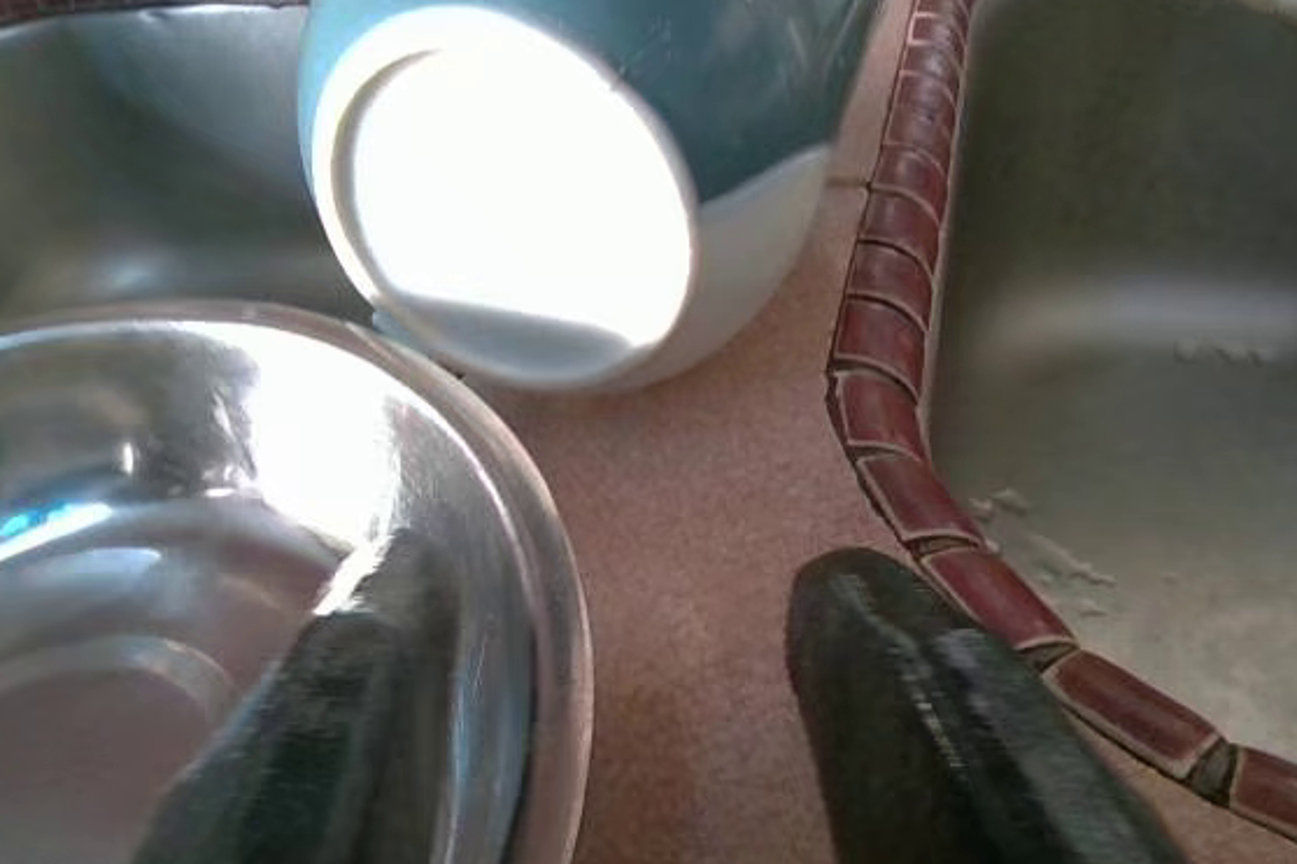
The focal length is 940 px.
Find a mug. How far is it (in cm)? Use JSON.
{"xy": [567, 173], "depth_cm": 11.7}
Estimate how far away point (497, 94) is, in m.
0.12
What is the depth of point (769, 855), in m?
0.10
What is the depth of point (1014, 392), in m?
0.37
